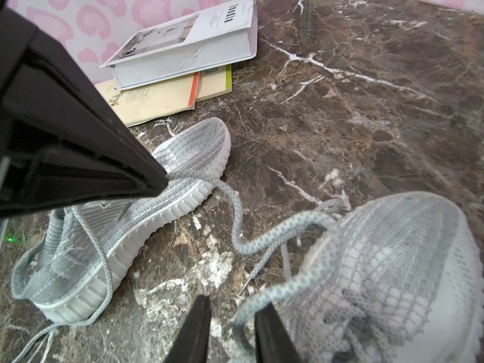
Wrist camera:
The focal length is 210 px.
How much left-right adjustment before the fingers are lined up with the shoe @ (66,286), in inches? Maybe 5.4 in left.
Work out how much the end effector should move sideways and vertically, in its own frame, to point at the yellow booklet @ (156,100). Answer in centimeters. Shift 12.5 cm left and 5.0 cm up.
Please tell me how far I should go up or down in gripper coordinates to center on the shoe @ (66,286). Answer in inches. Move the gripper 2.4 in down.
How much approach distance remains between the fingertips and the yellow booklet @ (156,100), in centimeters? The yellow booklet @ (156,100): 31.7 cm.
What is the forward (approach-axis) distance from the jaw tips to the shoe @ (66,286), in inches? About 2.3 in along the axis.
